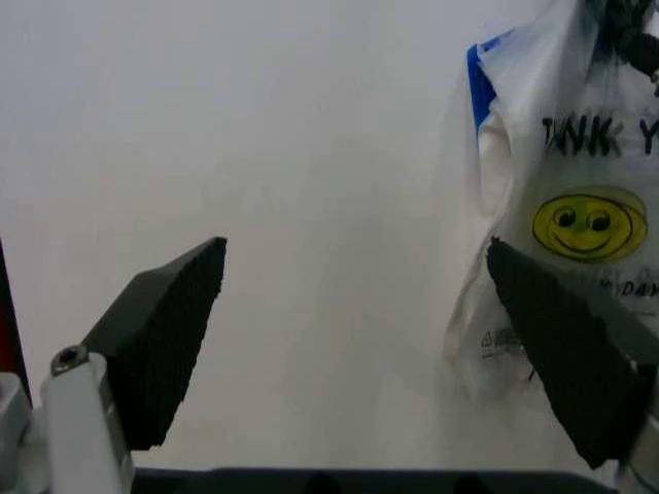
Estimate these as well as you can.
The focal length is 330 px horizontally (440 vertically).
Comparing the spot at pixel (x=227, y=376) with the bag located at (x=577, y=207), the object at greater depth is the spot at pixel (x=227, y=376).
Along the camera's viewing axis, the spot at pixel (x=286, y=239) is 44.8 centimetres out.
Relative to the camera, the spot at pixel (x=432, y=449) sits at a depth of 49.5 centimetres.
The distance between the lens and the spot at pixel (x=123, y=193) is 43.9 centimetres.
